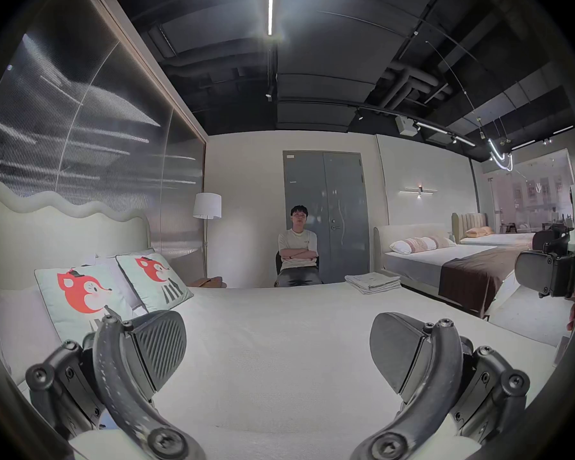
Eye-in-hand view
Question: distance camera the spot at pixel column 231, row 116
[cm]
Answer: 289 cm

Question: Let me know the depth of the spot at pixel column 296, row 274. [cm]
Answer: 164 cm

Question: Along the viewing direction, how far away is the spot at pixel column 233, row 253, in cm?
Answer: 276 cm

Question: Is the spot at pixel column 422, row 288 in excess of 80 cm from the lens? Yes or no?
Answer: Yes

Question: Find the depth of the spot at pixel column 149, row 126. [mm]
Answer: 1264 mm

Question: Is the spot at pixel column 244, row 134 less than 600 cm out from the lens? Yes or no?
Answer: Yes

